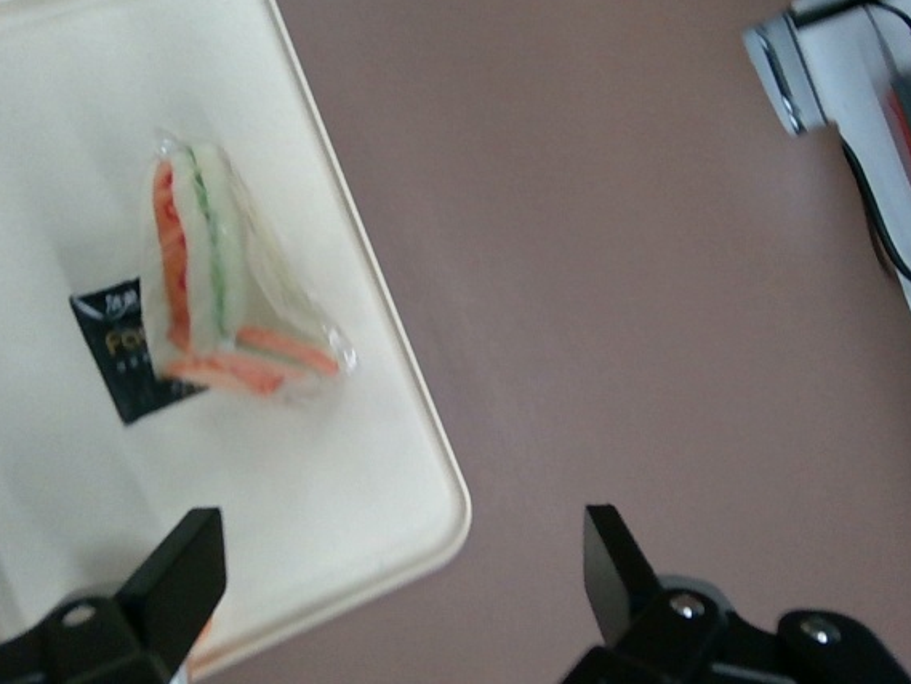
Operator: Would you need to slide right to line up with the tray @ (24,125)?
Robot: nope
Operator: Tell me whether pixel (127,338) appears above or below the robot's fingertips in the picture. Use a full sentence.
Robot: In the picture, pixel (127,338) is above the robot's fingertips.
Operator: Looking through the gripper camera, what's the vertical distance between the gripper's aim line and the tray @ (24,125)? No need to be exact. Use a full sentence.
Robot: Seen from the wrist camera, the tray @ (24,125) sits off the gripper axis vertically, at 125 mm up.
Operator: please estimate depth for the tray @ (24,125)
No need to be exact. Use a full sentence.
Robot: Along the camera's viewing axis, the tray @ (24,125) is 333 mm out.
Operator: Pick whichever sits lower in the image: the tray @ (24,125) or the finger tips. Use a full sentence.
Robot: The finger tips are lower in the image.
